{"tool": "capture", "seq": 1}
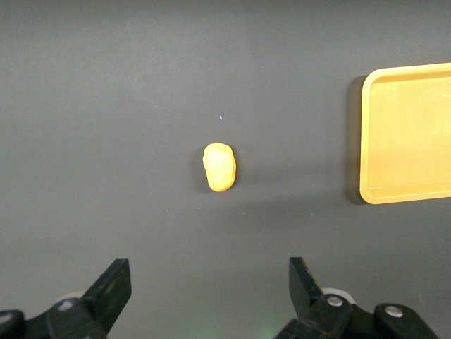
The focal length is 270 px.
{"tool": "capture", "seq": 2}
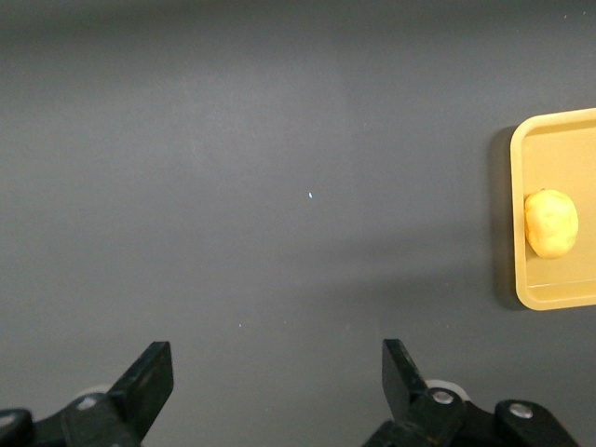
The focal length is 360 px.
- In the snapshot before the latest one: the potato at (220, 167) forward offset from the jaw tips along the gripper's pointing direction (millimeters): 343
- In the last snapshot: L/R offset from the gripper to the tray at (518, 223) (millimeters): 303 to the right
